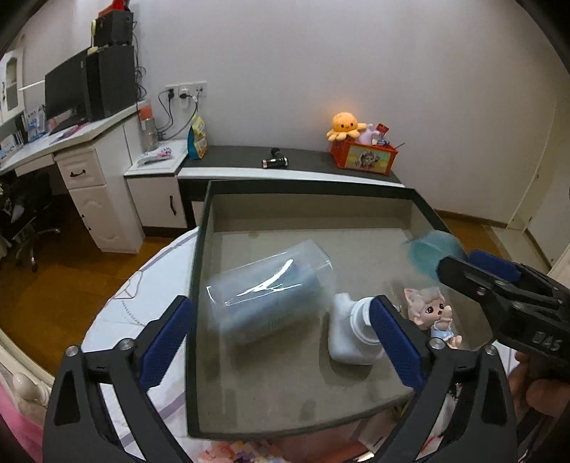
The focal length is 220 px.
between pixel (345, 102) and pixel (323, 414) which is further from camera Pixel (345, 102)
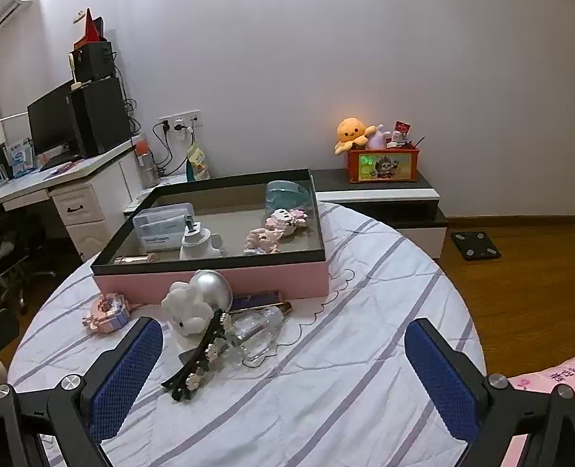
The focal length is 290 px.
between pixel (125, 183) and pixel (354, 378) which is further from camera Pixel (125, 183)
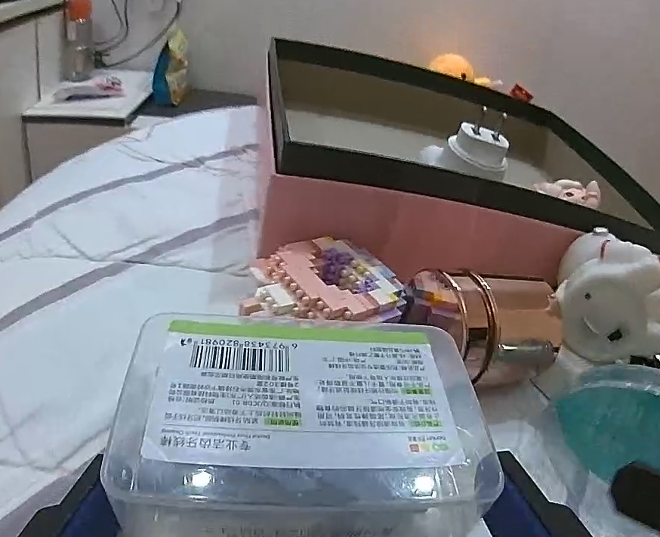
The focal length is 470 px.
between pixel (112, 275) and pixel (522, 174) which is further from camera Pixel (522, 174)
